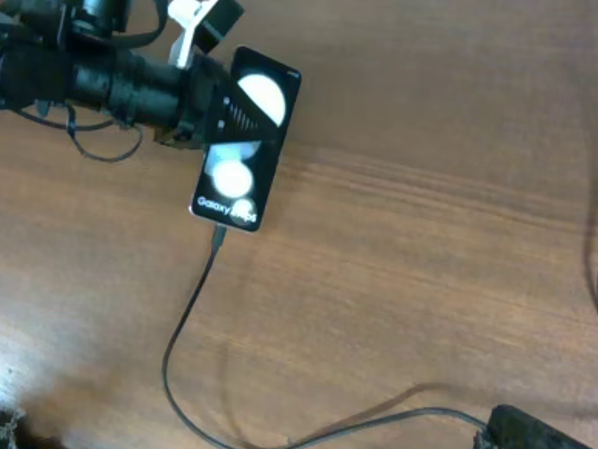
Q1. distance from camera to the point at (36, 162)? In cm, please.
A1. Roughly 57.9 centimetres.

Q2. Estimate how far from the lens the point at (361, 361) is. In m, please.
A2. Roughly 0.428 metres.

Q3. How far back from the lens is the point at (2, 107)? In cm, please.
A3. Roughly 31.4 centimetres.

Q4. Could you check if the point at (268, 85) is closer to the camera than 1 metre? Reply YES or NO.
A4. YES.

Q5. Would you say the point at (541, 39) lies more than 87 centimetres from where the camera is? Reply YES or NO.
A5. NO.

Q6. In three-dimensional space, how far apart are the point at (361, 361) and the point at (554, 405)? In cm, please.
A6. Roughly 14.5 centimetres.

